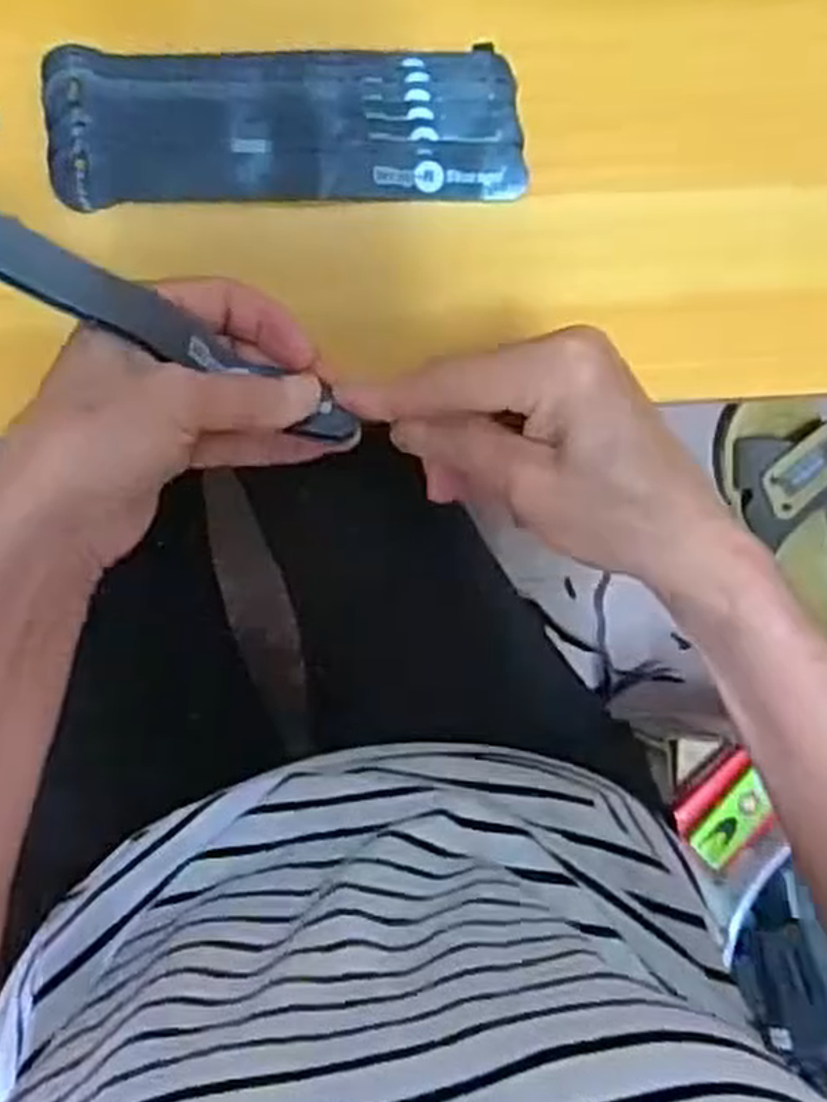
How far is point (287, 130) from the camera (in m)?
0.426
